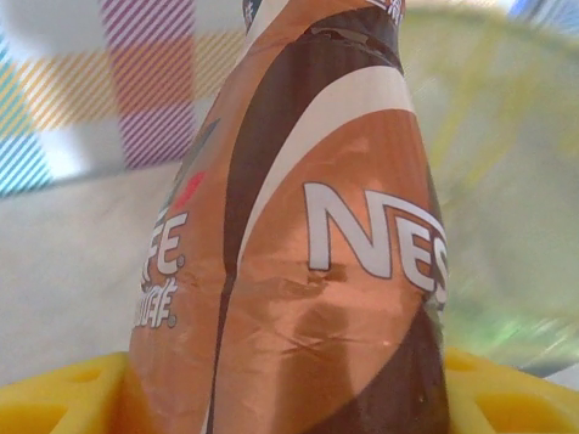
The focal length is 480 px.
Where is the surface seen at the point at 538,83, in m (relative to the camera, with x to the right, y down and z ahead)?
(0.196, -0.106, 0.382)

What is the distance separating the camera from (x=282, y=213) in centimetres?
6.8

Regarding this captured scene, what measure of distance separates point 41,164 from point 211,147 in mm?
510

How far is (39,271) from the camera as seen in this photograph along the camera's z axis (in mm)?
474

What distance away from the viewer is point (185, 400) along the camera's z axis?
6.5 centimetres

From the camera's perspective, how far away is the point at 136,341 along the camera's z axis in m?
0.076

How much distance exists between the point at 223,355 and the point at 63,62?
455 millimetres

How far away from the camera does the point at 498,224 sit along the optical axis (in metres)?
0.457

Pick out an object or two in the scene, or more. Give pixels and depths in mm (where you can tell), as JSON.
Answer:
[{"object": "see-through yellow-green bin", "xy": [533, 202]}, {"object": "brown bottle", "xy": [326, 238], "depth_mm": 66}]

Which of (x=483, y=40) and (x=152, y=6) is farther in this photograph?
(x=152, y=6)

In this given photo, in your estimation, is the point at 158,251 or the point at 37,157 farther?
the point at 37,157

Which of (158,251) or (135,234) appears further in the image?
(135,234)

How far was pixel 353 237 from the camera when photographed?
0.067 metres

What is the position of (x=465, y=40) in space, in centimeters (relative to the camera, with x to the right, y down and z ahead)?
(13.8, -13.8, 37.5)

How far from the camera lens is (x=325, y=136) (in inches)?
2.92

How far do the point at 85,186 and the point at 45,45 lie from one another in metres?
0.179

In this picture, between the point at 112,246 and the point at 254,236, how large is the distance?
476 mm

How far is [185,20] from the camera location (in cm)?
45.8
